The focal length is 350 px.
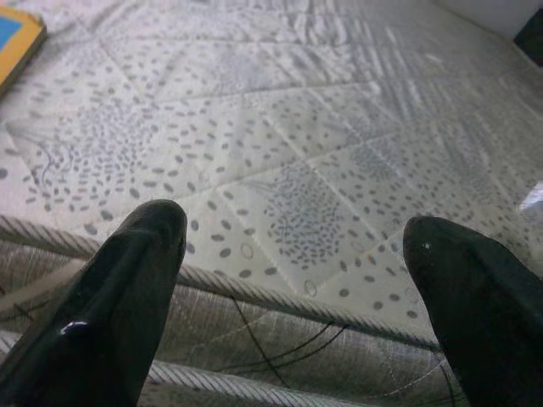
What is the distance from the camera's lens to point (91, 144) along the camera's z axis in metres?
0.232

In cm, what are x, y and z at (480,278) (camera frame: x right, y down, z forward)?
(4.1, 1.5, 6.8)

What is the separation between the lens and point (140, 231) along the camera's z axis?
76 mm

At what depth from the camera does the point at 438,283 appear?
8.3cm

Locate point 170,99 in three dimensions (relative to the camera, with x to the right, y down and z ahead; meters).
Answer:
(-0.090, -0.091, 0.295)

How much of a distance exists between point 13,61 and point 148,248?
266 mm

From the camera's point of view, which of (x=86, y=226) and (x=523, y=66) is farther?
(x=523, y=66)

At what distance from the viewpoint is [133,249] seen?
6.9 centimetres

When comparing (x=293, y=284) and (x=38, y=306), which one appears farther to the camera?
(x=293, y=284)

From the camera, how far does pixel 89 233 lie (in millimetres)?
192

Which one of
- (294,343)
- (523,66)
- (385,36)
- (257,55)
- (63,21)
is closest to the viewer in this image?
(294,343)

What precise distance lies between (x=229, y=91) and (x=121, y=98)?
10.4 centimetres

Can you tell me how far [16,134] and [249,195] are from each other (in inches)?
6.11

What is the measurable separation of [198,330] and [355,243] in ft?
0.439

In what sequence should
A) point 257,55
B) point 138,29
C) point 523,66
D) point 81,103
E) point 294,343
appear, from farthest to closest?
1. point 523,66
2. point 257,55
3. point 138,29
4. point 81,103
5. point 294,343

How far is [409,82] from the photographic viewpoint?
1.817 feet

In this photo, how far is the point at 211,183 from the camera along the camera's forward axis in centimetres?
25.0

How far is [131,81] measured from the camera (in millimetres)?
290

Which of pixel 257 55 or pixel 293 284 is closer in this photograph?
pixel 293 284

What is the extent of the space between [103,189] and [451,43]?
971 mm

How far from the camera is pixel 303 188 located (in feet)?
0.934

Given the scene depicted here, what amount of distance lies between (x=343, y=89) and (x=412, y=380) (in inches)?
13.24

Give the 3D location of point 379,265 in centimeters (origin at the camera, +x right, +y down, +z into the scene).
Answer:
(8.0, 4.7, 26.3)
